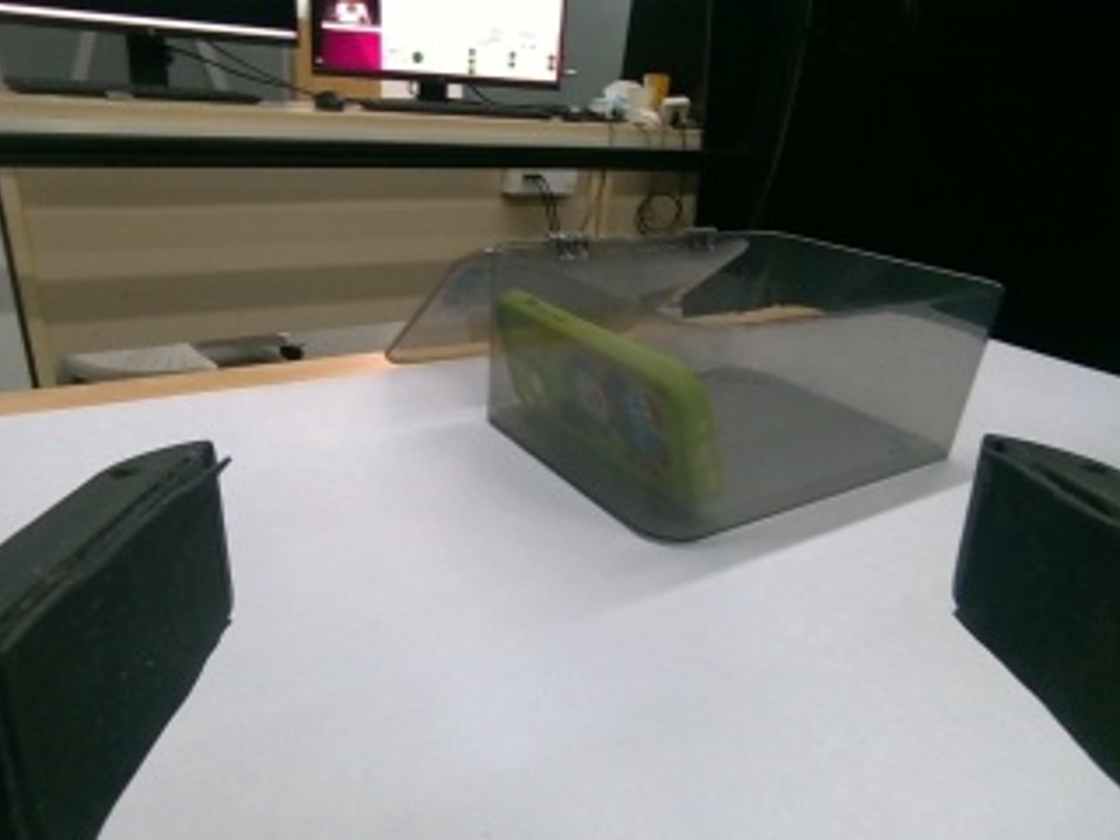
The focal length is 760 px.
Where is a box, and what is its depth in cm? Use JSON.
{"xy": [736, 369], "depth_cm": 30.2}
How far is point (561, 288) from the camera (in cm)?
34.9
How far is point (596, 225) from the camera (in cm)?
179.3
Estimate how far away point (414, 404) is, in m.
0.454
